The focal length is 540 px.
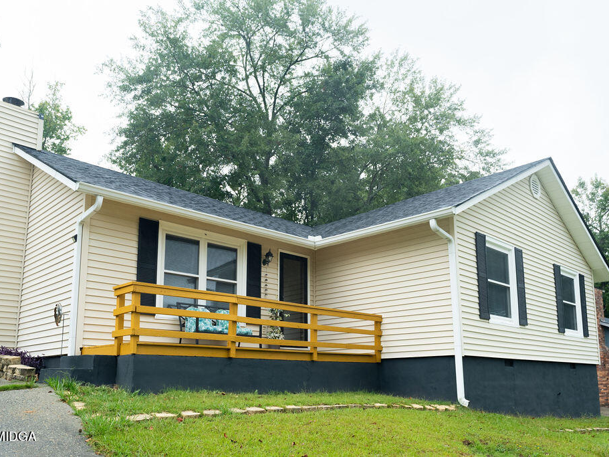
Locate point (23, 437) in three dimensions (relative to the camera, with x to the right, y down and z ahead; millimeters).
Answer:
(-2532, 1886, 4824)

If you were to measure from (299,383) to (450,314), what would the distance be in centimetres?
277

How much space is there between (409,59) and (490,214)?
1759 centimetres

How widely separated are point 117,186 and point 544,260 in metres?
9.09

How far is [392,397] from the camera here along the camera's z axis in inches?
347

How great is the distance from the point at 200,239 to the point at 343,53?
17.1 m

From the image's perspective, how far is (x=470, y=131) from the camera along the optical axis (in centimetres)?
2495

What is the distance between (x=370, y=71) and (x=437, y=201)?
15378mm

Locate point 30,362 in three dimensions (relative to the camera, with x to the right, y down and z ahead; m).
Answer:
(-4.39, 2.15, 8.56)

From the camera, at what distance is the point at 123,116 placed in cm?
2269

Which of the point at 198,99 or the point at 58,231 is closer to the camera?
the point at 58,231

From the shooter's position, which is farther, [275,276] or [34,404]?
[275,276]

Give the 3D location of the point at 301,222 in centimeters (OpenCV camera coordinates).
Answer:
(-12, -26, 2329)

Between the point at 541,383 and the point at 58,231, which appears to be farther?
the point at 541,383

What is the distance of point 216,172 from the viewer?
22.6m

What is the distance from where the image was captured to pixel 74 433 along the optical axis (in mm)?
5006

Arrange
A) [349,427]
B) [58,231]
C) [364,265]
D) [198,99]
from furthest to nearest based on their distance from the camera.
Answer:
[198,99]
[364,265]
[58,231]
[349,427]

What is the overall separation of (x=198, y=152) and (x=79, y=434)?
18.0 meters

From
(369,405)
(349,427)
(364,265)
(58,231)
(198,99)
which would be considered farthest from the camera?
(198,99)

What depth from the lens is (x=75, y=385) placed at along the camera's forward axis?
21.7 feet

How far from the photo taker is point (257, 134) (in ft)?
69.9

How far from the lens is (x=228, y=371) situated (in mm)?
7854

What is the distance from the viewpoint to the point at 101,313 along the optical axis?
27.0ft
